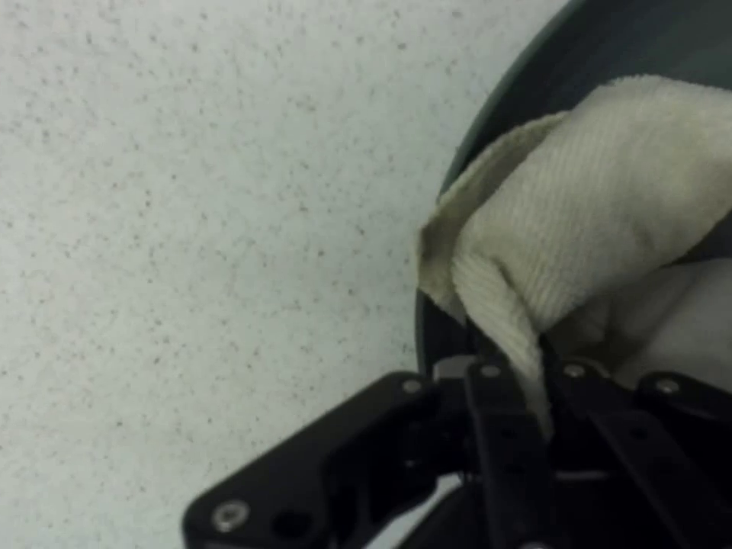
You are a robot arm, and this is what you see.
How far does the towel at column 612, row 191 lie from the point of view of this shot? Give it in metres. approx. 0.147 metres
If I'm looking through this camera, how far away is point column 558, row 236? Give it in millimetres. approx. 147 millimetres
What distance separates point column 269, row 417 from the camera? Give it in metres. approx. 0.232 metres
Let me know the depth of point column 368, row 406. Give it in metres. approx. 0.113 metres
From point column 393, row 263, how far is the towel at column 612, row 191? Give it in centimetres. approx. 8.3 centimetres
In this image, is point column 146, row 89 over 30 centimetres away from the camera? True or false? false
